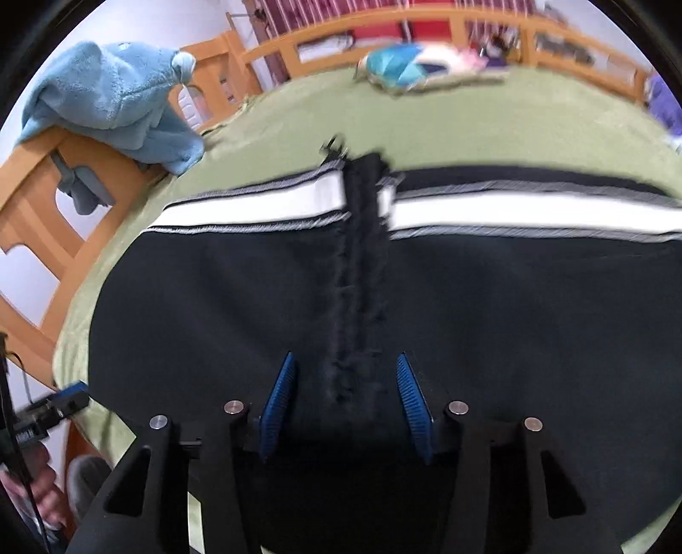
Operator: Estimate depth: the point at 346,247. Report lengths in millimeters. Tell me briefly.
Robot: The point at 346,247 is at a depth of 161 millimeters.
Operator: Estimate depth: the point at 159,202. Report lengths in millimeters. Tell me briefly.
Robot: The point at 159,202 is at a depth of 435 millimeters.
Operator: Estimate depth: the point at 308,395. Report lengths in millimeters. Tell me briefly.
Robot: The point at 308,395 is at a depth of 114 millimeters.
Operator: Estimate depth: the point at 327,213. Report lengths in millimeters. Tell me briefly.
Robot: The point at 327,213 is at a depth of 177 millimeters.
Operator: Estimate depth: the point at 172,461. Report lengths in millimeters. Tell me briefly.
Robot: The point at 172,461 is at a depth of 51 millimeters.
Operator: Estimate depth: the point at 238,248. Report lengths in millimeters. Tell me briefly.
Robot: The point at 238,248 is at a depth of 183 millimeters.
